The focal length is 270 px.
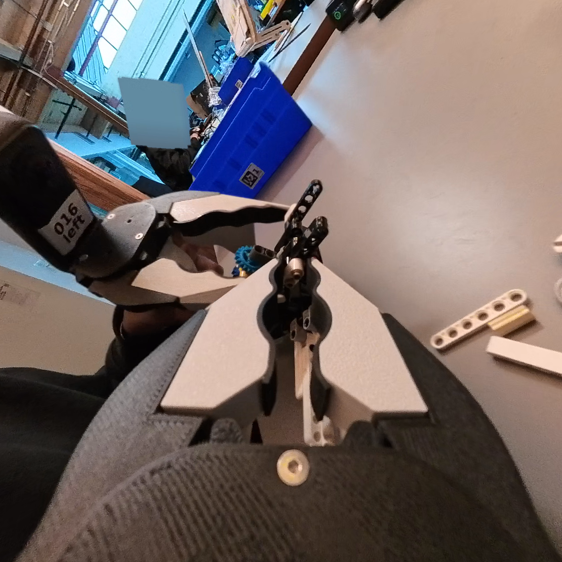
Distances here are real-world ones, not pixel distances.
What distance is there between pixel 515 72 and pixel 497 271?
0.507 feet

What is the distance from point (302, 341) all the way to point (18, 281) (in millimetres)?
4414

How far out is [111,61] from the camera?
16.649 ft

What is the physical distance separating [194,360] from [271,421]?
0.164 metres

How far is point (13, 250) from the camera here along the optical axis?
3541 millimetres

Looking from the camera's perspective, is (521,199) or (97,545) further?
(521,199)

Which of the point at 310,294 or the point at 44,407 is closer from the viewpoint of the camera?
the point at 310,294

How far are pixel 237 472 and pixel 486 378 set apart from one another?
0.122 metres

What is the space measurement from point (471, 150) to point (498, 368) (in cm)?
14.7

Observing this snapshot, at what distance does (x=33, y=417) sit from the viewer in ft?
0.809

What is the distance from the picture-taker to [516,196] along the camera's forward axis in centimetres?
14.0

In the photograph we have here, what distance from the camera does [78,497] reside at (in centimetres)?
5.1

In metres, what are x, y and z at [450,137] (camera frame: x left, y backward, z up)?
(-0.130, -0.197, 0.109)

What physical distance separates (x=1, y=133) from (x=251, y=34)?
3.688ft

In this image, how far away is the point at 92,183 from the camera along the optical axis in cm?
161.8

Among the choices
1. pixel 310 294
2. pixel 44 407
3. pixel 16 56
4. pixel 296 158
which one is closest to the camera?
pixel 310 294

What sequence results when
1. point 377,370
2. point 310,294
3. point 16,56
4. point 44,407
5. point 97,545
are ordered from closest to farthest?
point 97,545 < point 377,370 < point 310,294 < point 44,407 < point 16,56

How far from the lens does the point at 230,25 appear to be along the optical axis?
3.545 feet

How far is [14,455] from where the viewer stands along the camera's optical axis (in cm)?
20.9

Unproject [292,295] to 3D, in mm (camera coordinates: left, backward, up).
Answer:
(-7, -141, -8)

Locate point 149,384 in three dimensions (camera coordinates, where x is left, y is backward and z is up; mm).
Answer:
(34, -71, -27)

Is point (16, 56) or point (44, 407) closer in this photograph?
point (44, 407)

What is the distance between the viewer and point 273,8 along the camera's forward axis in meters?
3.563
